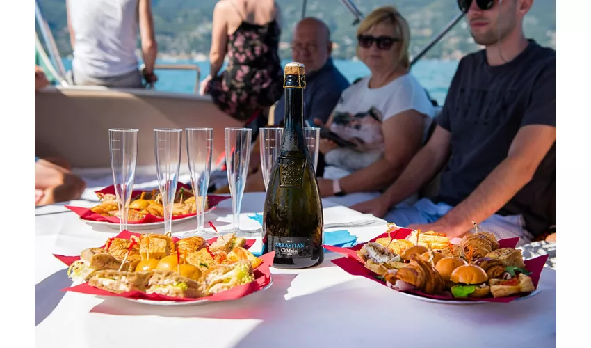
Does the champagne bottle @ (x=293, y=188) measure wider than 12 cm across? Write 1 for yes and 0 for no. 0
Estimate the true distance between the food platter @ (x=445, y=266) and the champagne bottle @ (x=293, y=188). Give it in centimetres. Looks like 29.9 cm.
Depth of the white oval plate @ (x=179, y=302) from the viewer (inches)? I'd estimate 46.5 in.
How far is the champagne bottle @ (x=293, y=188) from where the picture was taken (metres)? Roughly 1.427 m.
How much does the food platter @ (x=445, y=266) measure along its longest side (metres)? Roughly 0.311 m at its longest.
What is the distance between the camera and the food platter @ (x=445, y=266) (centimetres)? Depth: 124.9 cm.
